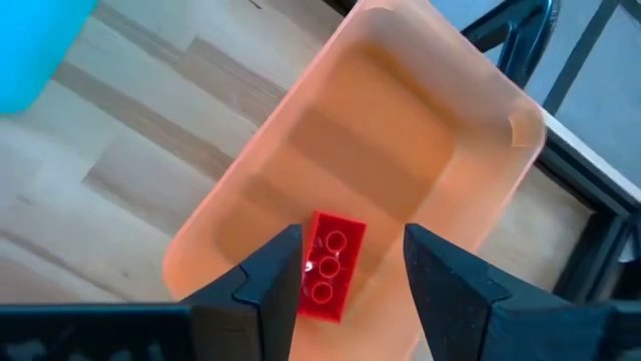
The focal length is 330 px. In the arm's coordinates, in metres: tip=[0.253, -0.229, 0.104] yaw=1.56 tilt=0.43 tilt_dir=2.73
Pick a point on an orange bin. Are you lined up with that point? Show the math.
Orange bin: at (402, 130)
Going straight down, the gripper lands at: (318, 216)
Error right in the picture ≈ 0.063 m
Error up in the picture ≈ 0.059 m
Picture right, in the arm's axes = (cos(yaw), sin(yaw)) = (cos(1.56), sin(1.56)) = (0.011, 1.000)
Picture up, in the arm's axes = (-sin(yaw), cos(yaw)) = (-1.000, 0.011)
Move = error right × picture right + error up × picture up = 0.063 × (0.011, 1.000) + 0.059 × (-1.000, 0.011) = (-0.058, 0.064) m
Target = tip + move = (0.253, -0.229) + (-0.058, 0.064) = (0.195, -0.165) m
Distance to move = √((-0.058)² + 0.064²) = 0.086 m
Lined up (within 0.02 m)? 0.086 ≥ 0.02, so no
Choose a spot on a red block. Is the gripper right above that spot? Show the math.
Red block: at (329, 263)
Going straight down, the gripper lands at: (318, 216)
Error right in the picture ≈ 0.007 m
Error up in the picture ≈ -0.029 m
Picture right, in the arm's axes = (cos(yaw), sin(yaw)) = (cos(1.56), sin(1.56)) = (0.011, 1.000)
Picture up, in the arm's axes = (-sin(yaw), cos(yaw)) = (-1.000, 0.011)
Move = error right × picture right + error up × picture up = 0.007 × (0.011, 1.000) + (-0.029) × (-1.000, 0.011) = (0.029, 0.007) m
Target = tip + move = (0.253, -0.229) + (0.029, 0.007) = (0.282, -0.222) m
Distance to move = √(0.029² + 0.007²) = 0.030 m
Lined up (within 0.02 m)? 0.030 ≥ 0.02, so no
